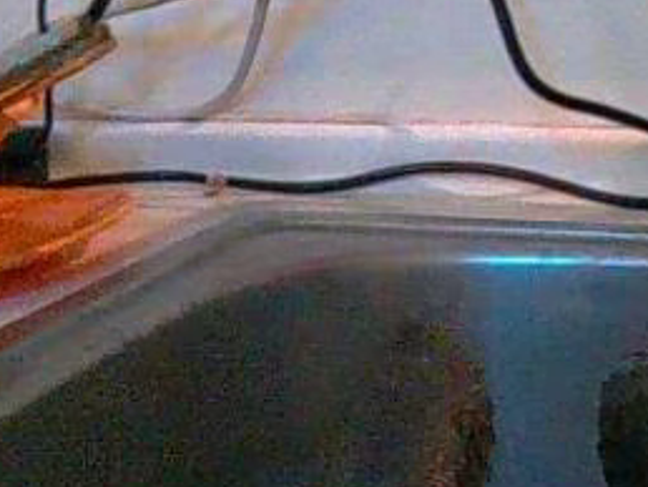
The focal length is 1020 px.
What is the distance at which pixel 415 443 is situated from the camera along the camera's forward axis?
0.076 meters

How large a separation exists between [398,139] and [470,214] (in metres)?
0.074

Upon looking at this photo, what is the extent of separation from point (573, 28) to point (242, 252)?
197 mm

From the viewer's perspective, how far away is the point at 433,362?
9.1 centimetres

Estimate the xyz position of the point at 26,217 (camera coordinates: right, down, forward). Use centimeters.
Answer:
(-12.1, -1.1, 43.8)

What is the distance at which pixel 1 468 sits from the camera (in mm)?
284

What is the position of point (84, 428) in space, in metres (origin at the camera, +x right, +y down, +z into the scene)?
(-0.073, 0.057, 0.320)

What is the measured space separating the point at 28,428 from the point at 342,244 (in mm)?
181

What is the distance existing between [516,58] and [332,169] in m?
0.141

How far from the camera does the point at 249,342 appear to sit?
1.318 feet

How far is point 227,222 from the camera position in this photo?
1.563 feet

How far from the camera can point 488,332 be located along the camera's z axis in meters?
0.430

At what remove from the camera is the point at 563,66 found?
1.617ft

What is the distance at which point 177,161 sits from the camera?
569 mm

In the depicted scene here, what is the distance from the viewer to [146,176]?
560 mm

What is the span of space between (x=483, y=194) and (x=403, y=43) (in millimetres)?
88

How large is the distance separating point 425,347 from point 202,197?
1.418ft

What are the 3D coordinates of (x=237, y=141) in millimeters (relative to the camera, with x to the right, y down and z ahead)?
(-44, -55, 557)
